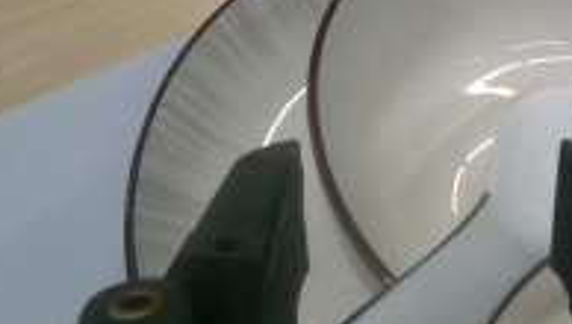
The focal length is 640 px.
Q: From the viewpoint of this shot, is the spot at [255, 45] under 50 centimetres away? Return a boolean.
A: true
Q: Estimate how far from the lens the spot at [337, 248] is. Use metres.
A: Estimated at 0.173 metres.
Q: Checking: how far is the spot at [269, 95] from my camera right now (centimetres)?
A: Its depth is about 19.1 centimetres.
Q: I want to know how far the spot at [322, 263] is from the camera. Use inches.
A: Somewhere near 6.8 inches.
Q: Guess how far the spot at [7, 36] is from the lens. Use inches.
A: 10.3 inches from the camera.
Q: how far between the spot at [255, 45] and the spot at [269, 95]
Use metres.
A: They're about 0.015 metres apart.
